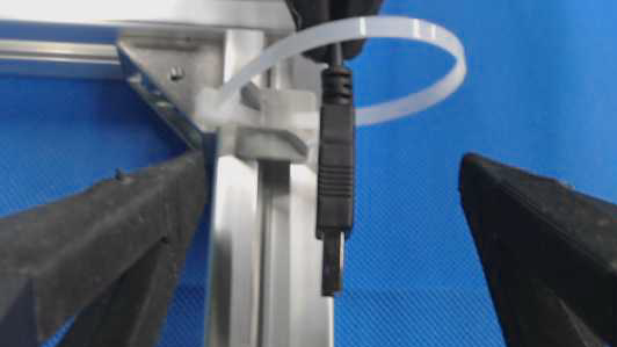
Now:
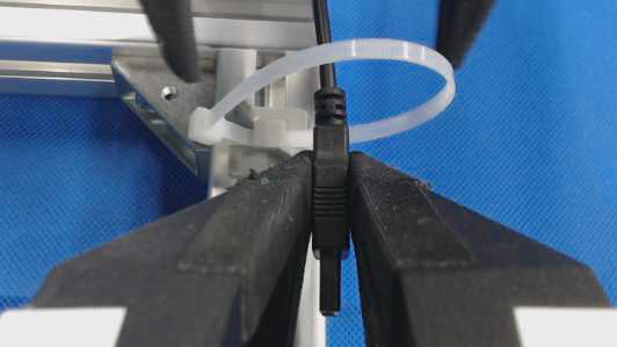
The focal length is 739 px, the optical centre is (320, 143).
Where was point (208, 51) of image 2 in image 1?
[214, 32]
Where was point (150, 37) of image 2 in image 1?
[156, 18]
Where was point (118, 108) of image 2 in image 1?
[123, 90]
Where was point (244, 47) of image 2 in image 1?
[250, 27]
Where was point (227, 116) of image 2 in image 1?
[235, 97]
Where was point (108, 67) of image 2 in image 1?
[112, 48]
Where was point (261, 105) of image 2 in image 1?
[268, 86]
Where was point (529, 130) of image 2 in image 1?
[537, 114]
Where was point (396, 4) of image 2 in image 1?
out of view
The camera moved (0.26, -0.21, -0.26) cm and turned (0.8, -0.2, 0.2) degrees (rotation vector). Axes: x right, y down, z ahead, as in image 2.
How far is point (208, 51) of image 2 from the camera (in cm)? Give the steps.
Same point in image 1: (214, 32)
Lens distortion: small
Corrected for the turn = (214, 32) rotated by (-0.8, 0.2, -0.2) degrees = (216, 43)
Parallax in x = 216 - 208 = 8 px, too small to triangulate
Estimated depth: about 20.8 cm
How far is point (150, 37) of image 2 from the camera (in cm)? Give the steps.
Same point in image 1: (156, 18)
Lens distortion: small
Corrected for the turn = (156, 18) rotated by (-0.8, 0.2, -0.2) degrees = (159, 29)
Parallax in x = 159 - 150 = 9 px, too small to triangulate
Estimated depth: about 20.7 cm
